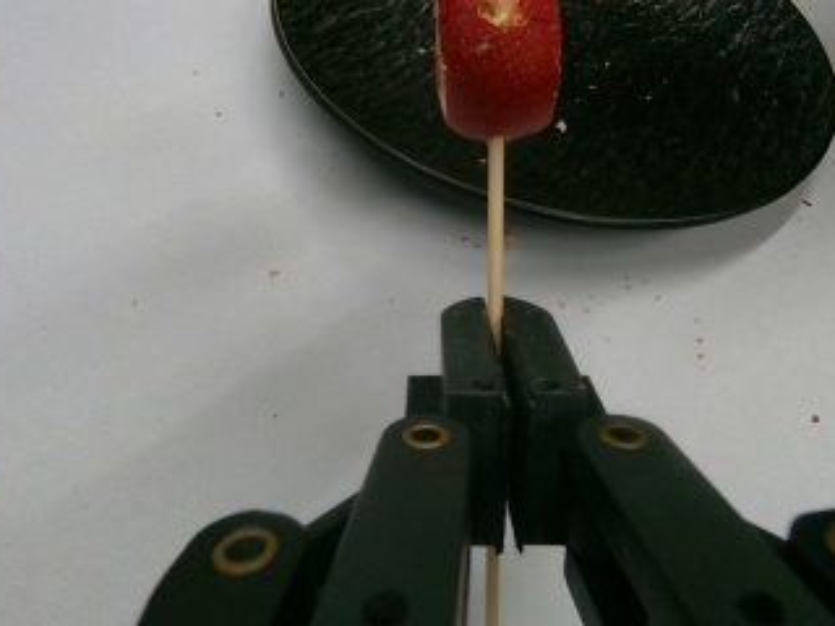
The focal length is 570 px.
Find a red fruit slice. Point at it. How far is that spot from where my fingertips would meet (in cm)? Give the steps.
Where the fingertips would meet: pixel (481, 350), depth: about 11.4 cm
Red fruit slice: pixel (497, 32), depth: about 8.2 cm
Forward = object depth - fingertip depth = 8.2 - 11.4 = -3.2 cm
Right of the fingertips: about 0.0 cm
Down from the fingertips: about -4.9 cm
Total distance = sqrt(forward^2 + right^2 + down^2) = sqrt((-3.2)^2 + 0.0^2 + (-4.9)^2) = 5.9 cm
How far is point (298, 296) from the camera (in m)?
0.158
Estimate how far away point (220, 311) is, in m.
0.153
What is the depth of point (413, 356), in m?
0.153
